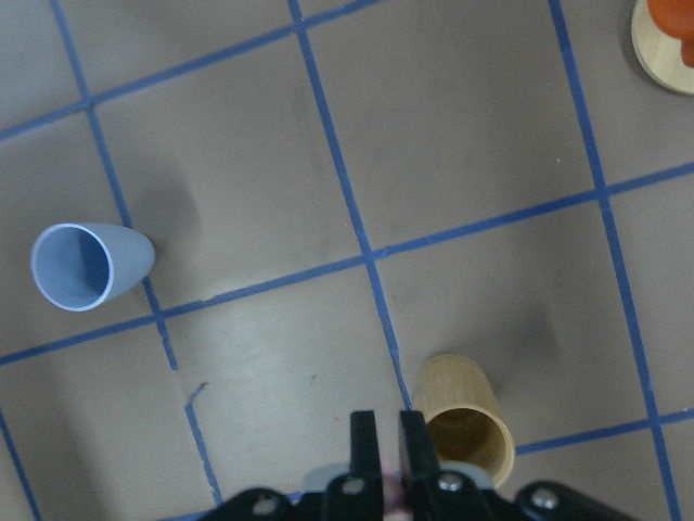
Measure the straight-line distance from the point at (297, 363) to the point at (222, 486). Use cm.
17.8 cm

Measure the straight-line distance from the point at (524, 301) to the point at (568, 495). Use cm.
42.6 cm

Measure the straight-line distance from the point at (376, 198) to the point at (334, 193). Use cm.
4.4 cm

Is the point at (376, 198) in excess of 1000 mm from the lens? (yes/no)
No

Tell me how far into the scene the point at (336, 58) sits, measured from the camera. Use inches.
19.8 in

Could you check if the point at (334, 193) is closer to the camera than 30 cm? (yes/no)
No

